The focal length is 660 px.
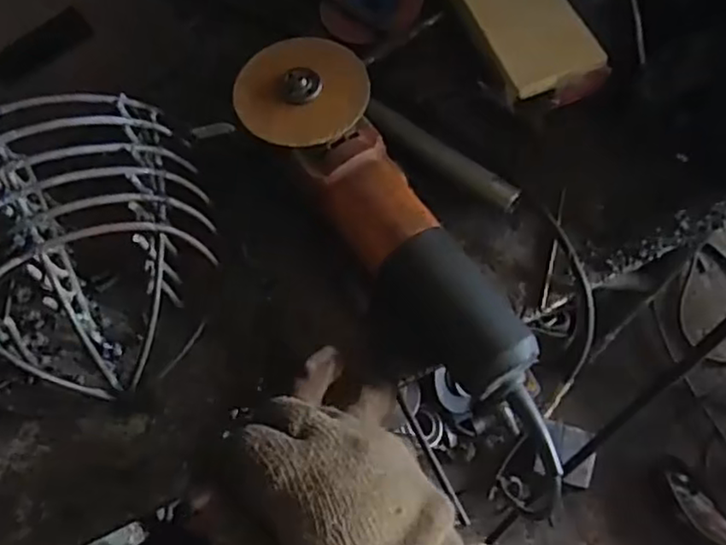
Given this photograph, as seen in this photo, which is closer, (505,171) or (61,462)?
(61,462)

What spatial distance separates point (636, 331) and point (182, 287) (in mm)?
1131

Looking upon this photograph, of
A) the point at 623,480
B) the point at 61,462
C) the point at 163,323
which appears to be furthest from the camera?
the point at 623,480

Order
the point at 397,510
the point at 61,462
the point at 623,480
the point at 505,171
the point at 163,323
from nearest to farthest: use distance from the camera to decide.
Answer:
1. the point at 397,510
2. the point at 61,462
3. the point at 163,323
4. the point at 505,171
5. the point at 623,480

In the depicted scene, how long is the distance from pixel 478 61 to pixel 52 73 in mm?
369

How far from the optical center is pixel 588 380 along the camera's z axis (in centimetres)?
137.2

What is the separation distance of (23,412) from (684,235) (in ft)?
1.598

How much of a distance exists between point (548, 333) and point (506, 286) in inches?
33.60

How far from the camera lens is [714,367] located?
1.370 metres

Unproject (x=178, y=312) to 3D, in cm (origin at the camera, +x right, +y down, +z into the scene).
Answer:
(-13.7, 2.9, 48.4)

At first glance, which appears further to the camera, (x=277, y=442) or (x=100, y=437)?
(x=100, y=437)

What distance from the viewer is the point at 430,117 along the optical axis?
1.793 ft

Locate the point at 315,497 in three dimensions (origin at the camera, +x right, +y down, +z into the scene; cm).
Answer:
(-1.9, 8.7, 25.7)

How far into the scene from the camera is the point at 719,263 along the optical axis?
1449 millimetres

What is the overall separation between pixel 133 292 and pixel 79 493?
14.3 cm

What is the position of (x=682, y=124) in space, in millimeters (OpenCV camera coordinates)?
(254, -118, 539)

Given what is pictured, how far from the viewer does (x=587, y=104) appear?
1.713 ft

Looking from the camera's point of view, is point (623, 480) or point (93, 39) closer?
point (93, 39)

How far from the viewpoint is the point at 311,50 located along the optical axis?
481 millimetres

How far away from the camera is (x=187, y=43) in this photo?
0.586 m

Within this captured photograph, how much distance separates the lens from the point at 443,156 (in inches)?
20.02

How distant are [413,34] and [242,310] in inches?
11.29

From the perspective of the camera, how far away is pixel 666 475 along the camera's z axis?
1.226 m
